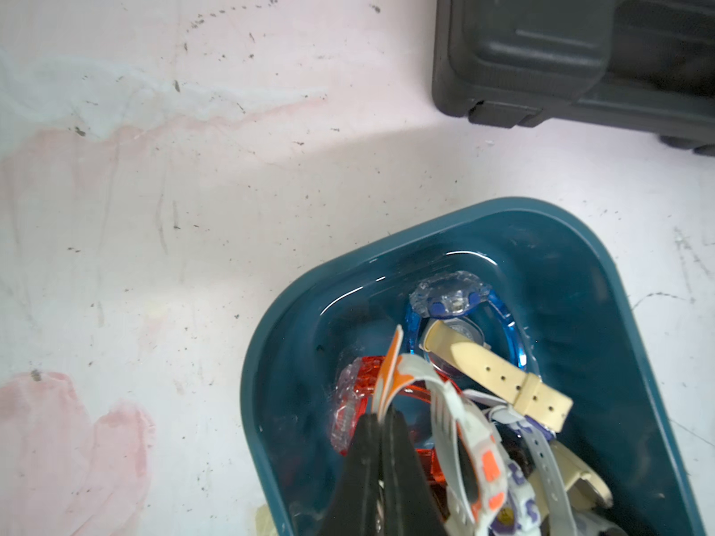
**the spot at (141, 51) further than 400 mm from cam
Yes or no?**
no

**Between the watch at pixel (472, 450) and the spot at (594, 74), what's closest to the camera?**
the watch at pixel (472, 450)

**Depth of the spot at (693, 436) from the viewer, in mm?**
190 mm

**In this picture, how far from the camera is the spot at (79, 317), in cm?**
17.7 cm

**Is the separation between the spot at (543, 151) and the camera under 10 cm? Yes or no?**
no

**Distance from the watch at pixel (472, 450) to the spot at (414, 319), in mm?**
68 mm

